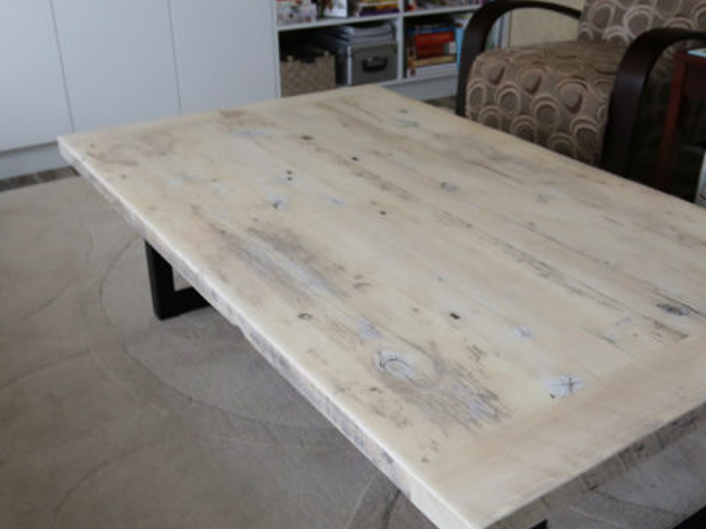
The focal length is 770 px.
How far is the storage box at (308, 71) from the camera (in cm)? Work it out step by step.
Opposite edges: (279, 74), (336, 74)
Physical size ~ 23.7 cm
Apparent size = 336 - 279 = 57 px
Depth = focal length * physical size / apparent size = 770 * 23.7 / 57 = 320.2 cm
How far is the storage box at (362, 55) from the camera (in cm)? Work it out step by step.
Opposite edges: (316, 44), (398, 44)
Physical size ~ 35.7 cm
Apparent size = 398 - 316 = 82 px
Depth = focal length * physical size / apparent size = 770 * 35.7 / 82 = 335.2 cm
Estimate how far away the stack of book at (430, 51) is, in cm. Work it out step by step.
Opposite edges: (404, 47), (459, 47)
Physical size ~ 25.3 cm
Apparent size = 459 - 404 = 55 px
Depth = focal length * physical size / apparent size = 770 * 25.3 / 55 = 354.2 cm
